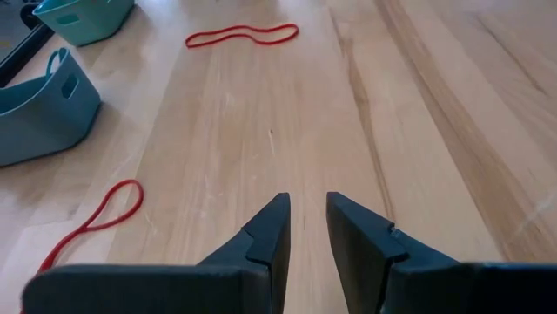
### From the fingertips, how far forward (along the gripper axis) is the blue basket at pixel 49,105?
15.0 centimeters

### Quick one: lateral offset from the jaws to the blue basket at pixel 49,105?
21.5 centimeters to the left

